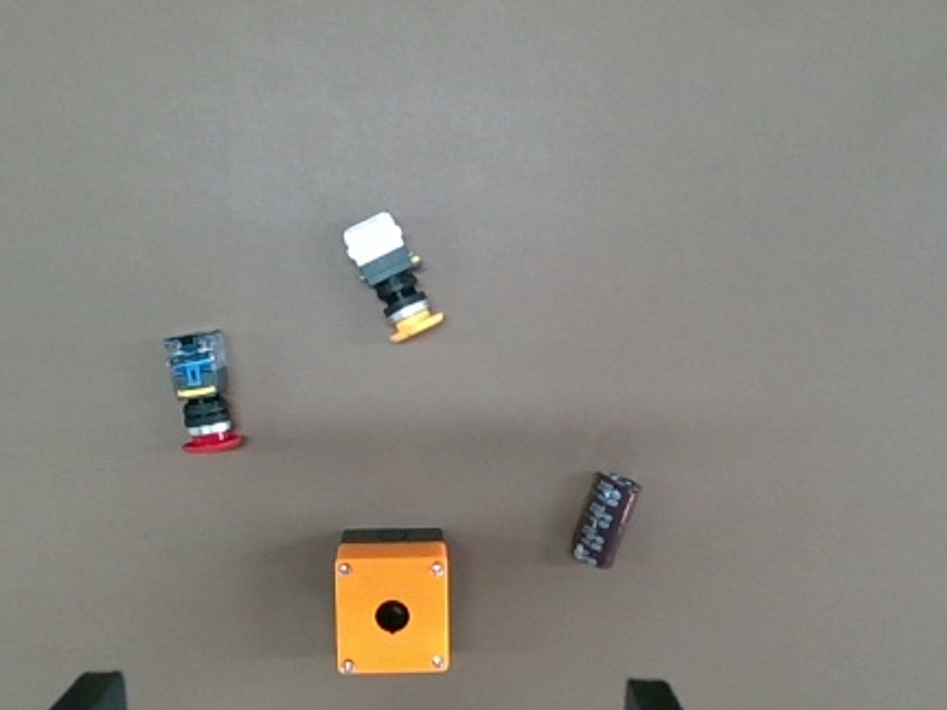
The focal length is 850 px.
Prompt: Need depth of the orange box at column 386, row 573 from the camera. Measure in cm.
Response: 53.9 centimetres

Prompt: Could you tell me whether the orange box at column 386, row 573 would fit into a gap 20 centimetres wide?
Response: Yes

